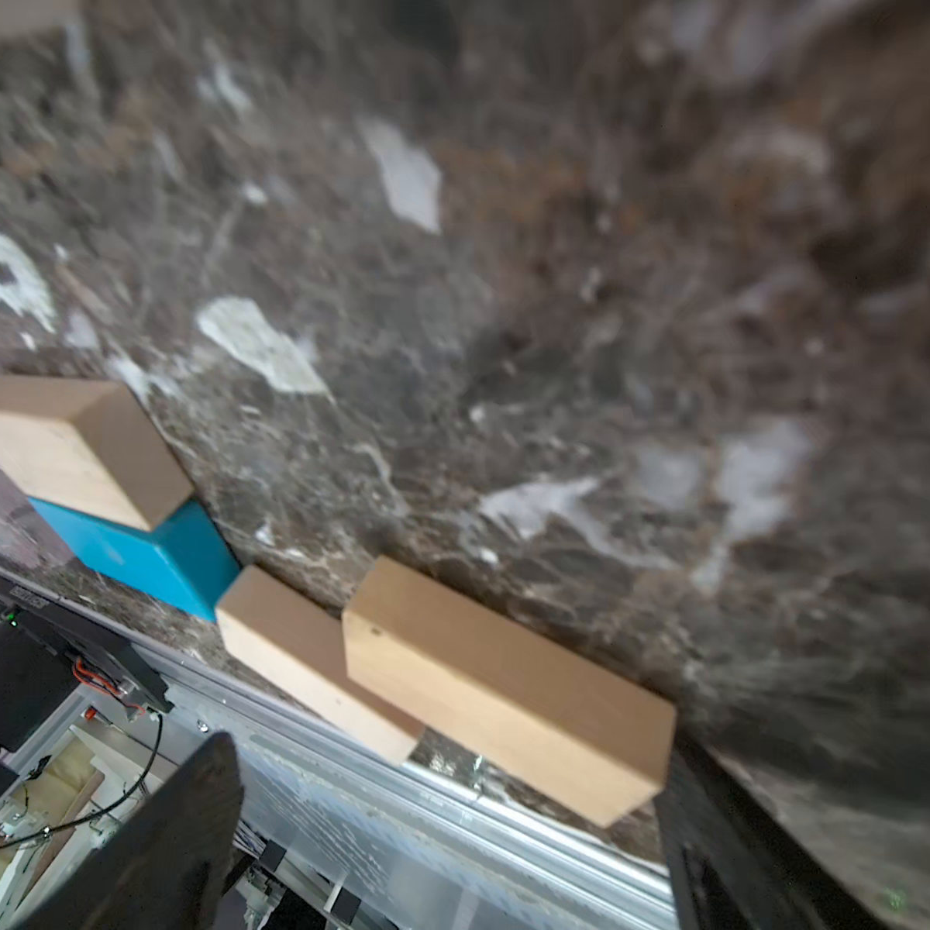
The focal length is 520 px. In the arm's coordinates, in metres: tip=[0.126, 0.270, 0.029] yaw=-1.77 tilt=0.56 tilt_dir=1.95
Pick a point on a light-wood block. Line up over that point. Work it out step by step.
Light-wood block: pixel (519, 699)
Where the gripper would land: (466, 724)
Offset right in the image ≈ 0.009 m
Offset up in the image ≈ 0.015 m
Image right, in the arm's axes = (cos(yaw), sin(yaw)) = (cos(-1.77), sin(-1.77)) = (-0.198, -0.980)
Image up, in the arm's axes = (-sin(yaw), cos(yaw)) = (0.980, -0.198)
Move = offset right × image right + offset up × image up = 0.009 × (-0.198, -0.980) + 0.015 × (0.980, -0.198) = (0.013, -0.012) m
Goal = tip + move = (0.126, 0.270) + (0.013, -0.012) = (0.139, 0.258) m
Distance to move = √(0.013² + (-0.012)²) = 0.018 m
Lined up to begin with (within 0.02 m)? 0.018 < 0.02, so yes
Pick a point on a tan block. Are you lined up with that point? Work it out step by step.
Tan block: pixel (70, 434)
Where the gripper would land: (466, 724)
Offset right in the image ≈ -0.086 m
Offset up in the image ≈ 0.037 m
Image right, in the arm's axes = (cos(yaw), sin(yaw)) = (cos(-1.77), sin(-1.77)) = (-0.198, -0.980)
Image up, in the arm's axes = (-sin(yaw), cos(yaw)) = (0.980, -0.198)
Move = offset right × image right + offset up × image up = -0.086 × (-0.198, -0.980) + 0.037 × (0.980, -0.198) = (0.053, 0.077) m
Goal = tip + move = (0.126, 0.270) + (0.053, 0.077) = (0.179, 0.347) m
Distance to move = √(0.053² + 0.077²) = 0.093 m
Lined up (within 0.02 m)? 0.093 ≥ 0.02, so no
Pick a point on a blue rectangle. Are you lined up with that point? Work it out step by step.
Blue rectangle: pixel (178, 563)
Where the gripper would land: (466, 724)
Offset right in the image ≈ -0.076 m
Offset up in the image ≈ 0.000 m
Image right, in the arm's axes = (cos(yaw), sin(yaw)) = (cos(-1.77), sin(-1.77)) = (-0.198, -0.980)
Image up, in the arm's axes = (-sin(yaw), cos(yaw)) = (0.980, -0.198)
Move = offset right × image right + offset up × image up = -0.076 × (-0.198, -0.980) + 0.000 × (0.980, -0.198) = (0.015, 0.074) m
Goal = tip + move = (0.126, 0.270) + (0.015, 0.074) = (0.141, 0.344) m
Distance to move = √(0.015² + 0.074²) = 0.076 m
Lined up (within 0.02 m)? 0.076 ≥ 0.02, so no
